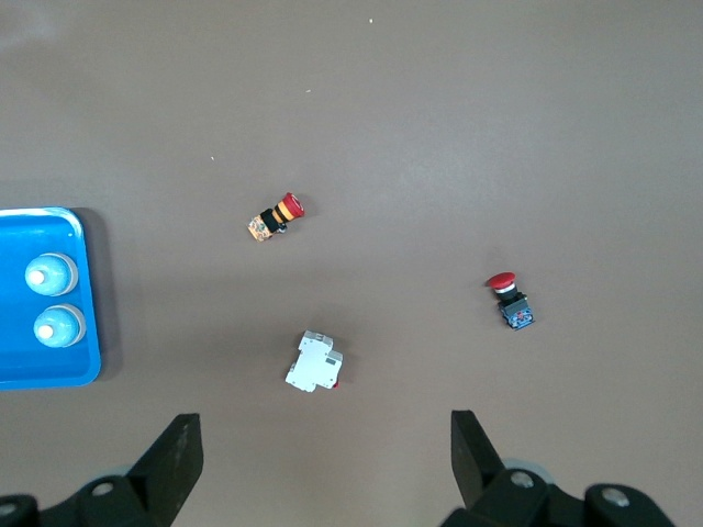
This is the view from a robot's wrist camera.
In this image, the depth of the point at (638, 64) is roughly 58.2 cm.
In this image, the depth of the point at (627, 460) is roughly 65.4 cm.
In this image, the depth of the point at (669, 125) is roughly 59.1 cm.
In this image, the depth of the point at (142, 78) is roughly 59.7 cm.
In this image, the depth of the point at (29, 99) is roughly 60.3 cm.
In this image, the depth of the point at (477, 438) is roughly 12.6 cm.
